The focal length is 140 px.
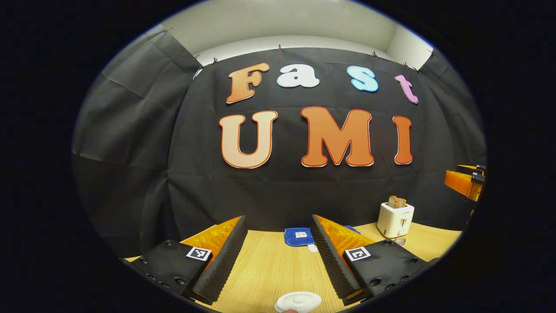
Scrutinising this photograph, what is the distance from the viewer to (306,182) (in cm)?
61.2

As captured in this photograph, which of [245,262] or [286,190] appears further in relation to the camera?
[286,190]

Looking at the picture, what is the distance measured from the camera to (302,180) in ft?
2.03

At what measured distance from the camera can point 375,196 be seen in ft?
1.68

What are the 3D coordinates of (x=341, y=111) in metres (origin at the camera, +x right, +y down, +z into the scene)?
(0.312, -0.262, 0.590)

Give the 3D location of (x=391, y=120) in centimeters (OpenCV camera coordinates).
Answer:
(57.1, -21.9, 50.0)

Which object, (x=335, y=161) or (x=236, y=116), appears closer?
(x=335, y=161)

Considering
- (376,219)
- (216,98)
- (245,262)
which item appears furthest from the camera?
(216,98)

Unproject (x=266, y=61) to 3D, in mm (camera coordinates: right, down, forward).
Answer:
(-73, -723, 702)

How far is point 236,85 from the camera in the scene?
697mm

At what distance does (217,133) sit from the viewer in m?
0.68

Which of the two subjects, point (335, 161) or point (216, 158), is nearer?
point (335, 161)

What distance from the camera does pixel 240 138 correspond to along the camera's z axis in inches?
26.33

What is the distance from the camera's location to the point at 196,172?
0.65 m

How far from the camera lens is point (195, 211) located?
2.093 feet

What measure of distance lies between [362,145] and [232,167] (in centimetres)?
62.9

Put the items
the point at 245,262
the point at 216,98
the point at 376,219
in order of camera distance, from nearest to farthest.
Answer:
the point at 245,262 < the point at 376,219 < the point at 216,98

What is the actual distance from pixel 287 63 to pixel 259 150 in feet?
2.16

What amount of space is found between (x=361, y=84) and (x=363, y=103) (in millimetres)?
164

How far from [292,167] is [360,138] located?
14.04 inches

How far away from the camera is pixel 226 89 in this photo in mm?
711

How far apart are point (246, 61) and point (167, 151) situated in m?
0.85

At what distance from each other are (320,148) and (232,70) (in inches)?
32.19
